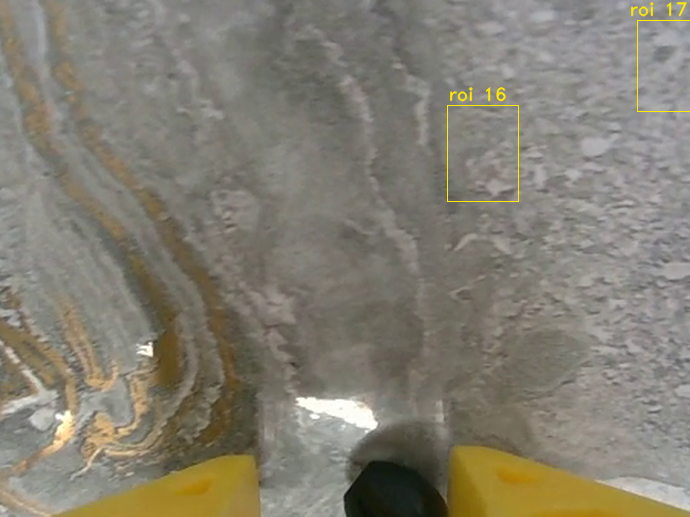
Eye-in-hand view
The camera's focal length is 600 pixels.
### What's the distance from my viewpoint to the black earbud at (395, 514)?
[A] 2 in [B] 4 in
B

